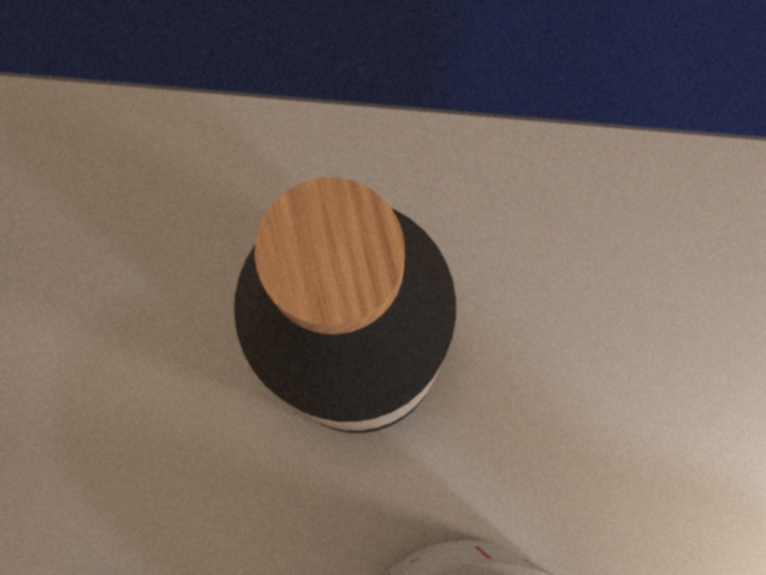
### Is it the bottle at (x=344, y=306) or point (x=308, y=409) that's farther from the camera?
point (x=308, y=409)

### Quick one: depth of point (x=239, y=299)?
13.8 inches

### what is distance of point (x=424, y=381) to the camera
13.9 inches

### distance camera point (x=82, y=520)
19.1 inches

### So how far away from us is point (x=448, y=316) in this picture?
13.8 inches

